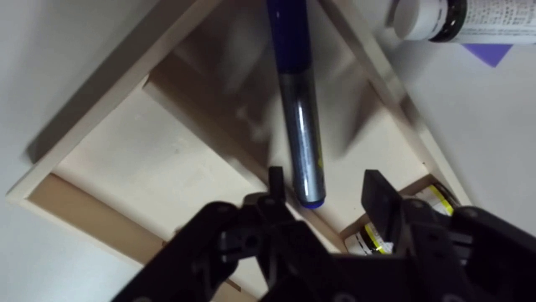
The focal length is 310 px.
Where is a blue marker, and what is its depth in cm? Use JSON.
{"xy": [304, 126], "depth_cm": 16.3}
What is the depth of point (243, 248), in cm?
11.9
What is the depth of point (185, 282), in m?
0.083
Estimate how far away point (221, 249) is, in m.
0.113
